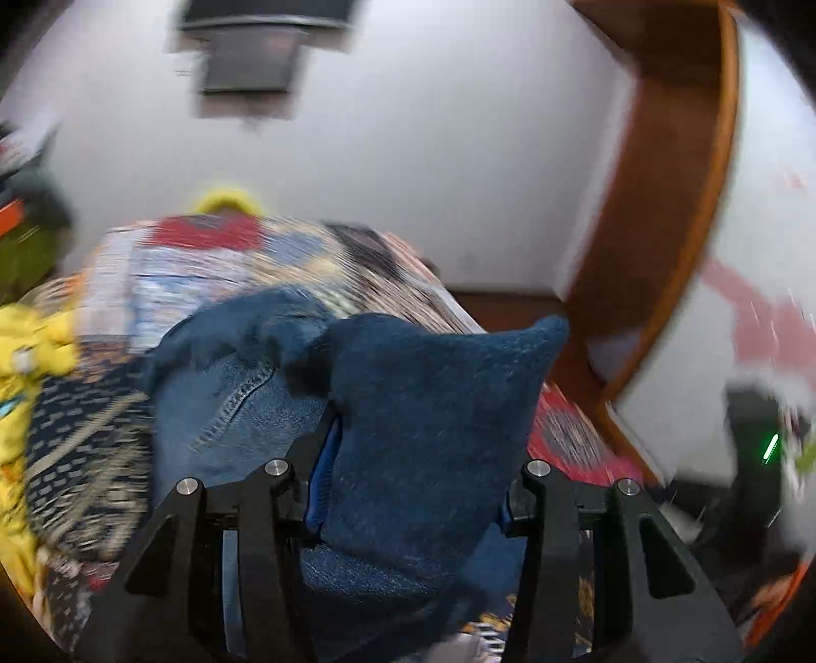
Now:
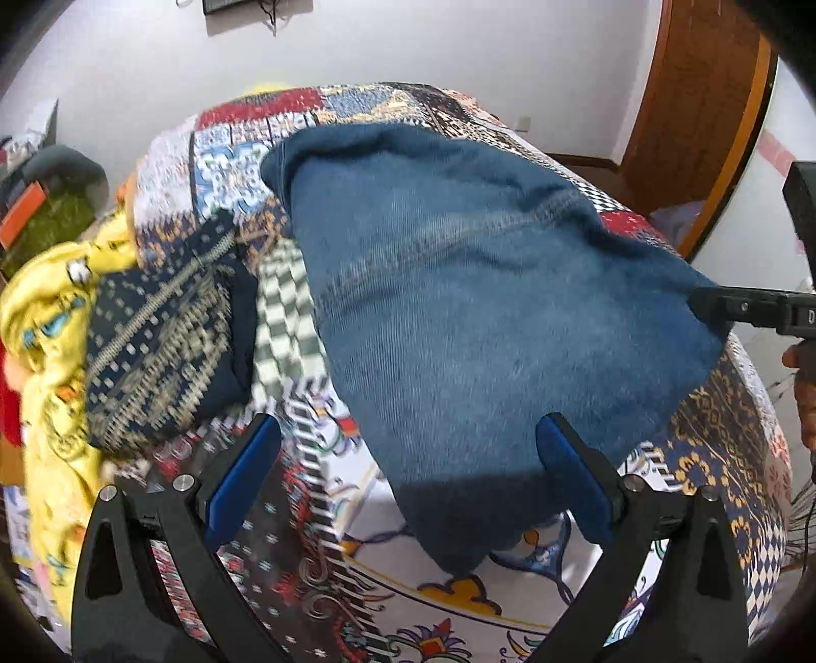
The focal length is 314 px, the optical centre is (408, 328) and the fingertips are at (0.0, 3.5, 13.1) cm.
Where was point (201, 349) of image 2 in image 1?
[121, 502]
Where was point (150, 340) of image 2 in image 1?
[79, 469]
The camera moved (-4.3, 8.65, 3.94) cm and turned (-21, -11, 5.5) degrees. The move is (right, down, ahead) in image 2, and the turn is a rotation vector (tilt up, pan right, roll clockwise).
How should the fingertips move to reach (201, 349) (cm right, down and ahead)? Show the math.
In image 1: (121, 502)
Lens distortion: too large to triangulate
Estimated depth ≈ 20.3 cm
Right of the camera ≈ -16.0 cm
Down from the camera ≈ 1.6 cm
Offset = (right, down, depth) - fingertips = (-16.0, 1.6, 20.3) - (0.0, 3.5, 13.1) = (-16.0, -1.9, 7.2) cm
Would the fingertips close on that exact spot? no
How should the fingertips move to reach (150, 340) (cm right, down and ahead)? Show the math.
In image 1: (79, 469)
Lens distortion: too large to triangulate
Estimated depth ≈ 21.9 cm
Right of the camera ≈ -24.1 cm
Down from the camera ≈ 1.2 cm
Offset = (right, down, depth) - fingertips = (-24.1, 1.2, 21.9) - (0.0, 3.5, 13.1) = (-24.1, -2.3, 8.8) cm
Would the fingertips close on that exact spot? no
